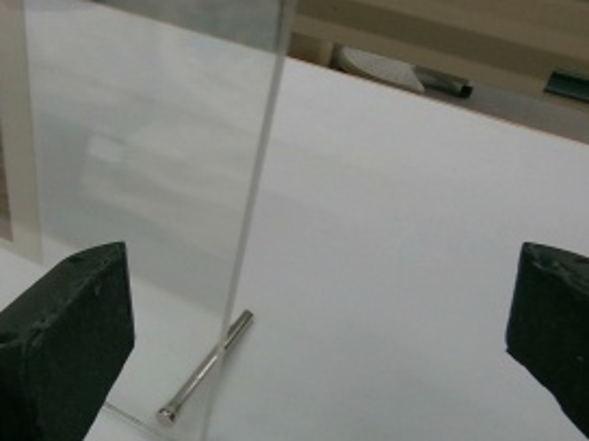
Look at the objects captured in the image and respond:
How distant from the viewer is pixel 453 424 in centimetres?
19.8

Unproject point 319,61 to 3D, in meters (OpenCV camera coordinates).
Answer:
(0.097, -0.626, 1.877)

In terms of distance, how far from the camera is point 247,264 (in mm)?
253

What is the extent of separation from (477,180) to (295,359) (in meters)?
0.22

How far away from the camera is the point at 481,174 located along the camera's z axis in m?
0.37

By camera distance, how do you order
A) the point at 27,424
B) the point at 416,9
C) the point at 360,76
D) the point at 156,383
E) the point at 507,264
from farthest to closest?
1. the point at 360,76
2. the point at 416,9
3. the point at 507,264
4. the point at 156,383
5. the point at 27,424

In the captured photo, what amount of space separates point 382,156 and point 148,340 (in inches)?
9.10

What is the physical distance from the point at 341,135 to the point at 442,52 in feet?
3.74

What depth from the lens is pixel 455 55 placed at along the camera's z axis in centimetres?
136.3

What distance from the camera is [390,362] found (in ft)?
0.71

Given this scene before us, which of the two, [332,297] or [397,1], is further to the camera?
[397,1]

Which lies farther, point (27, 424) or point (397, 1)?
point (397, 1)

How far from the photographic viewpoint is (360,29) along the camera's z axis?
143.1 cm

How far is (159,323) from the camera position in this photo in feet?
0.69

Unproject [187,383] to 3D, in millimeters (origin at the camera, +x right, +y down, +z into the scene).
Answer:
(-45, 68, 193)

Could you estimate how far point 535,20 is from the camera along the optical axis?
4.016 ft

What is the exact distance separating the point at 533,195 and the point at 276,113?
210 millimetres

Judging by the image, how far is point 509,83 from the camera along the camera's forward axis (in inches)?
52.91

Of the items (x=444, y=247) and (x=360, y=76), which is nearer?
(x=444, y=247)

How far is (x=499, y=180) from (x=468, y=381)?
7.74 inches

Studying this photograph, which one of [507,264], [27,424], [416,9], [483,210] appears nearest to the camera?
[27,424]

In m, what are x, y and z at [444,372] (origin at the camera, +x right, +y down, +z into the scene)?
(0.070, 0.071, 0.217)

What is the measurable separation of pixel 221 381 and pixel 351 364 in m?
0.06
